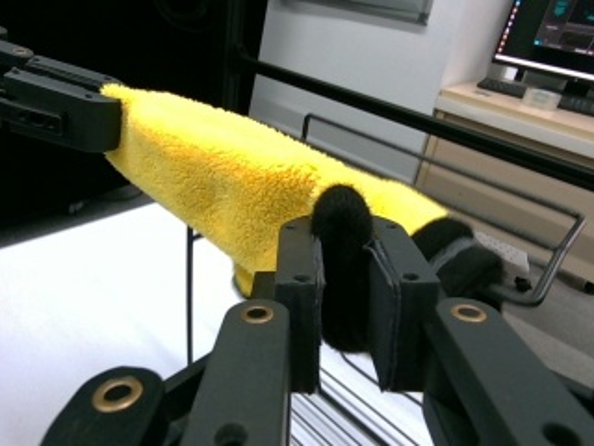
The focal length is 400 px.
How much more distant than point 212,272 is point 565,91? 96.0 centimeters.
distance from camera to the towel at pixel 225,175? 14.3 centimeters.
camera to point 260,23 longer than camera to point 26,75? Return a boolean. True
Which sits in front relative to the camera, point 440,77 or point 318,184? Point 318,184.
